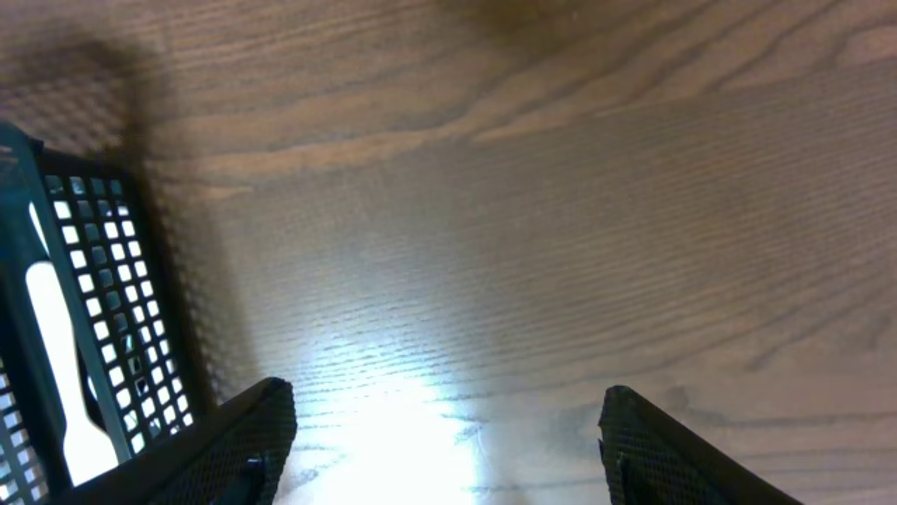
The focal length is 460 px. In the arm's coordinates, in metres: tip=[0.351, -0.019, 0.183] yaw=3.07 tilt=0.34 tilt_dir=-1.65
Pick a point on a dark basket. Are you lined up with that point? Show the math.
Dark basket: pixel (104, 247)
Where the gripper would land: (445, 278)
Offset right in the image ≈ -0.179 m
Offset up in the image ≈ 0.023 m
Image right, in the arm's axes = (cos(yaw), sin(yaw)) = (cos(3.07), sin(3.07)) = (-0.997, 0.072)
Image up, in the arm's axes = (-sin(yaw), cos(yaw)) = (-0.072, -0.997)
Move = offset right × image right + offset up × image up = -0.179 × (-0.997, 0.072) + 0.023 × (-0.072, -0.997) = (0.177, -0.036) m
Target = tip + move = (0.351, -0.019) + (0.177, -0.036) = (0.528, -0.055) m
Length of the move = √(0.177² + (-0.036)²) = 0.181 m
Lined up (within 0.02 m)? 0.181 ≥ 0.02, so no
